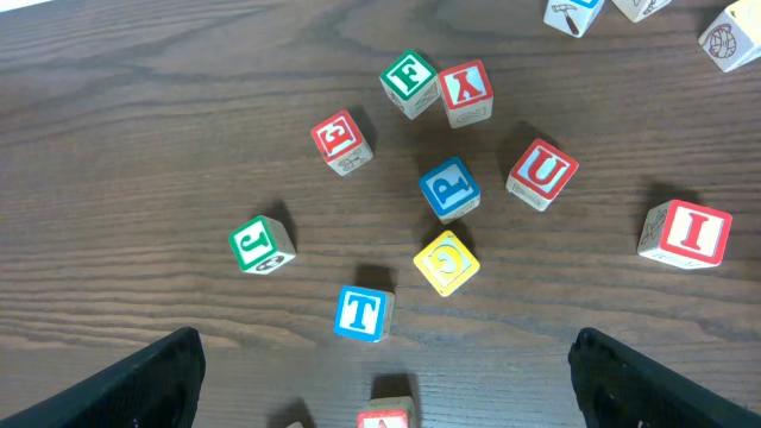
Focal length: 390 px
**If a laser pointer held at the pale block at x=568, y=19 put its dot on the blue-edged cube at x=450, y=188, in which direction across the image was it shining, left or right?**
Left

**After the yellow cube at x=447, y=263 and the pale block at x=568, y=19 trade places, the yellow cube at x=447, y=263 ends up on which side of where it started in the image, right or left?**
Right

